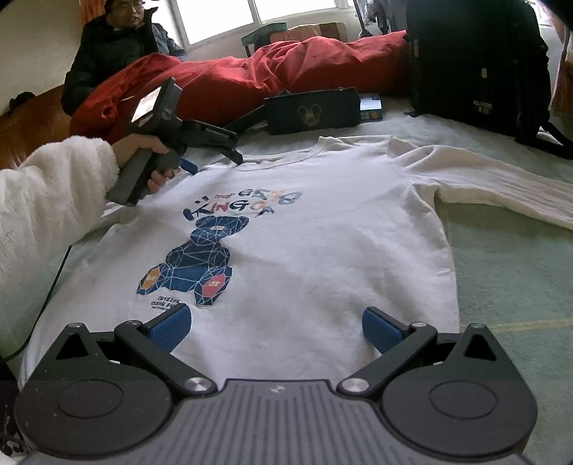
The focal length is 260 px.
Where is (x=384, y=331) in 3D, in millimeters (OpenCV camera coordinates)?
(46, 36, 103)

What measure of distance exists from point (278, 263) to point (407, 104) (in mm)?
580

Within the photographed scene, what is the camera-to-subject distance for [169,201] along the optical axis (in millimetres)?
369

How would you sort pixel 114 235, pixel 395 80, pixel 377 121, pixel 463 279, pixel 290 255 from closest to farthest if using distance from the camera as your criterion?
pixel 463 279, pixel 290 255, pixel 114 235, pixel 377 121, pixel 395 80

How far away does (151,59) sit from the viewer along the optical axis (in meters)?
0.781

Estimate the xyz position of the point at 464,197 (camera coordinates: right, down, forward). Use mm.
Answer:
(176, -46, 202)

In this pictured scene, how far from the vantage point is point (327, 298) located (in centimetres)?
17.0

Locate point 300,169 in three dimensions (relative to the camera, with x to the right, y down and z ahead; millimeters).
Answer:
(31, -99, 334)

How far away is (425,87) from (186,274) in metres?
0.594

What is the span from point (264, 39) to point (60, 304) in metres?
1.956

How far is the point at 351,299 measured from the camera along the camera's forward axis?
0.539 ft

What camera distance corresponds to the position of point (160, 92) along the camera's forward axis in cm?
29.3

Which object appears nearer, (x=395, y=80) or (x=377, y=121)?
(x=377, y=121)

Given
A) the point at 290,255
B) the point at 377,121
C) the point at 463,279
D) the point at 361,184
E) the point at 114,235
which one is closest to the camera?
the point at 463,279

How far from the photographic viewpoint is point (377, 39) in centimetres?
60.0

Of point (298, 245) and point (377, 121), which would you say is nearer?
point (298, 245)

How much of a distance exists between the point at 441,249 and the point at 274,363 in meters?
0.141

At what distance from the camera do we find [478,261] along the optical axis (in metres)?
0.161

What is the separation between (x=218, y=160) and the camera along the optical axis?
460 mm

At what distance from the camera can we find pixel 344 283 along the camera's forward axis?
0.576 feet

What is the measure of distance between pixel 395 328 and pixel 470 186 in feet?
0.635

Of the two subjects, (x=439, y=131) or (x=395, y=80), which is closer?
(x=439, y=131)

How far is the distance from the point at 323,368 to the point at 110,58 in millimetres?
1291
